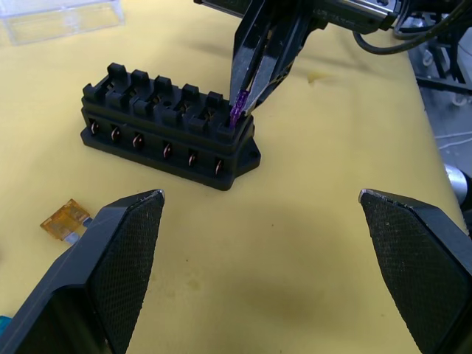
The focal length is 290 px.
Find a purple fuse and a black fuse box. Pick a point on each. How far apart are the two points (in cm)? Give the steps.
Purple fuse: pixel (237, 110), depth ≈ 15.3 cm
Black fuse box: pixel (159, 125), depth ≈ 16.0 cm
Offset in the image plane ≈ 4.3 cm
Depth offset = 16.0 - 15.3 = 0.7 cm
Total distance = sqrt(offset in the image plane^2 + depth offset^2) = sqrt(4.3^2 + 0.7^2) = 4.4 cm
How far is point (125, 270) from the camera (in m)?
0.07
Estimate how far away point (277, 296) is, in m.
0.13
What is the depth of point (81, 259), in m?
0.06
